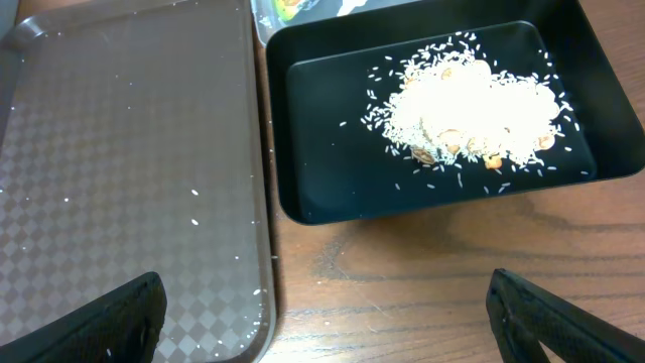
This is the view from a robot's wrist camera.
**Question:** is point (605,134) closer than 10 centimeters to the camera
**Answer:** No

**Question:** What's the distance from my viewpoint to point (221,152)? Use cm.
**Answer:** 31.4 centimeters

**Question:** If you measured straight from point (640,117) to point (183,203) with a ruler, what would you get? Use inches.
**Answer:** 16.1 inches

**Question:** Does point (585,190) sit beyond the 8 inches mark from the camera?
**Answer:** Yes

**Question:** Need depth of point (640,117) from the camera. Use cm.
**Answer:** 27.9 centimeters

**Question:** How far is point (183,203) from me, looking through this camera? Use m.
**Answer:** 0.304 meters

